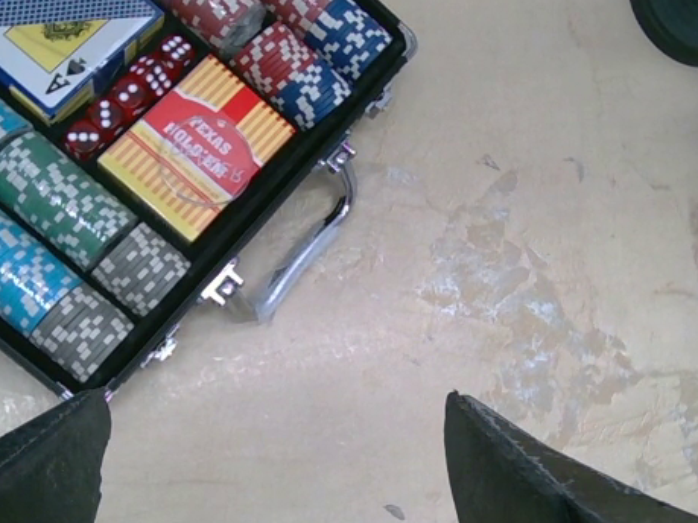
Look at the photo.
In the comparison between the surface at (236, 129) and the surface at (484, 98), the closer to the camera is the surface at (236, 129).
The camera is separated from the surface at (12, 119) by 31.8 cm.
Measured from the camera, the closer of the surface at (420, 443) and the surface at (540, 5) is the surface at (420, 443).
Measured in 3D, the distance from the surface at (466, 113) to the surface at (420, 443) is 22.4 cm.
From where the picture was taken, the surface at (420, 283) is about 42.0 cm away.
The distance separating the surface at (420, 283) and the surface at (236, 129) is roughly 15.0 cm.
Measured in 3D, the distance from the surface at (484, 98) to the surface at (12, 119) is 30.3 cm.
